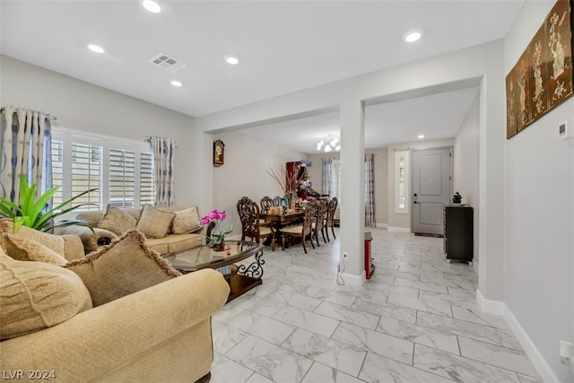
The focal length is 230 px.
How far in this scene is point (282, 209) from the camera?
15.5 ft

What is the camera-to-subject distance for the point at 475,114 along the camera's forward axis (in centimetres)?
333

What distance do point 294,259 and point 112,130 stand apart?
3.44 meters

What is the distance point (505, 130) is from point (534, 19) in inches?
33.8

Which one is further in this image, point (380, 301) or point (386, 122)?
point (386, 122)

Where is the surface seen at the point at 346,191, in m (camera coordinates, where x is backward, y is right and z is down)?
(-2.86, 0.75, 0.00)

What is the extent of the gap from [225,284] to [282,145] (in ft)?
20.6

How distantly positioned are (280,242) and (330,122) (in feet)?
9.03

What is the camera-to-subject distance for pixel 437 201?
5.87 metres

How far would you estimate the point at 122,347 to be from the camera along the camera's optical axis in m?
0.73

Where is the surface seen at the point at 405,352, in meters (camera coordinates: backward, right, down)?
(-1.64, 0.86, 1.16)

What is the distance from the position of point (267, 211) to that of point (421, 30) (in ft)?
12.5

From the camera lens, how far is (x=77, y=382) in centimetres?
64

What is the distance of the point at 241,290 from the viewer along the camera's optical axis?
2.51m

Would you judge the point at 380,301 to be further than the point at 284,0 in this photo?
Yes

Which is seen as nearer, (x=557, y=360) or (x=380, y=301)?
(x=557, y=360)

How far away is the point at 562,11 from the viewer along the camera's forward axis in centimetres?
123

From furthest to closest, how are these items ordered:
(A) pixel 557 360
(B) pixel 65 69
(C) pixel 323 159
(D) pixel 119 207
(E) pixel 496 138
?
(C) pixel 323 159
(D) pixel 119 207
(B) pixel 65 69
(E) pixel 496 138
(A) pixel 557 360

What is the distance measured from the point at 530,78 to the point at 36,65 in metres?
4.84

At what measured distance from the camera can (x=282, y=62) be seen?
2566 mm

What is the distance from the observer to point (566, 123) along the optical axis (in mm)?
1169

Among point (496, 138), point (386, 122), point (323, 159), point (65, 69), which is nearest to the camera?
point (496, 138)

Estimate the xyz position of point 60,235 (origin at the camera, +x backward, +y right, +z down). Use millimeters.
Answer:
(-2496, -2485, 482)
